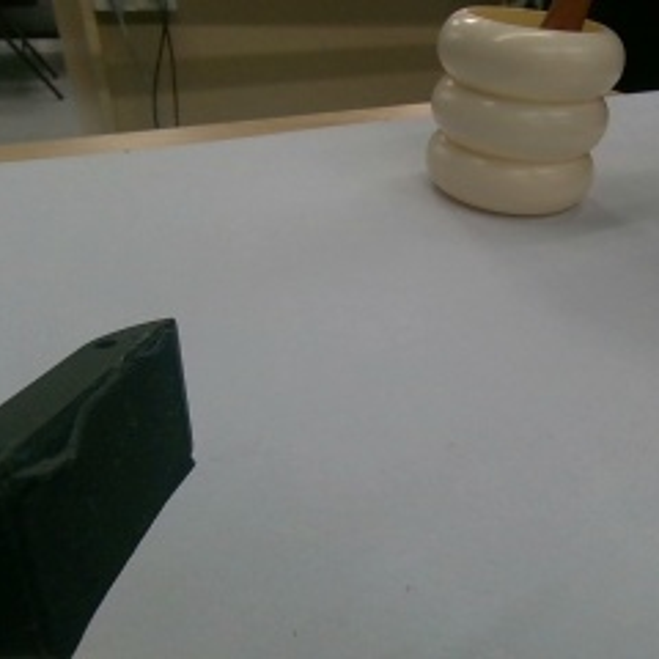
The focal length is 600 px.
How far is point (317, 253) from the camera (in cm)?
29.3
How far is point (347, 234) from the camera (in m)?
0.313
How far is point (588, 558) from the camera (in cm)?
16.5
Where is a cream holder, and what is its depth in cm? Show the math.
Position in the image: (520, 105)
Edges: (432, 100), (606, 123)
Size in the image = √((606 - 432)² + (123 - 100)²) = 176 px
Physical size ≈ 9.8 cm
Distance from the camera = focal length × physical size / size in the image = 600 × 9.8 / 176 = 33.4 cm
